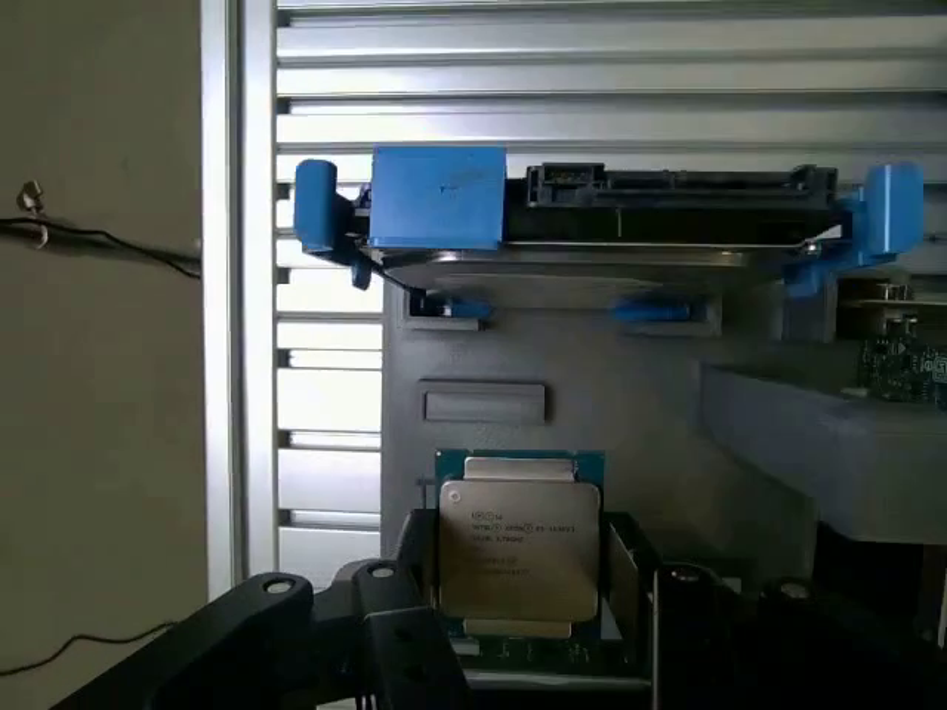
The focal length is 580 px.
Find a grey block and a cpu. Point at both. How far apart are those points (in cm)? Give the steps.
Grey block: at (829, 445), depth ~ 13.2 cm
Cpu: at (518, 546), depth ~ 13.8 cm
Gap in the image plane ~ 7.5 cm
Depth gap = 13.8 - 13.2 = 0.6 cm
Straight-line distance = sqrt(gap in the image plane**2 + depth gap**2) = sqrt(7.5**2 + 0.6**2) = 7.5 cm
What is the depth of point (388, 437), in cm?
26.7
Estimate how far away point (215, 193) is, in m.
0.272
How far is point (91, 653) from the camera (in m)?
1.195
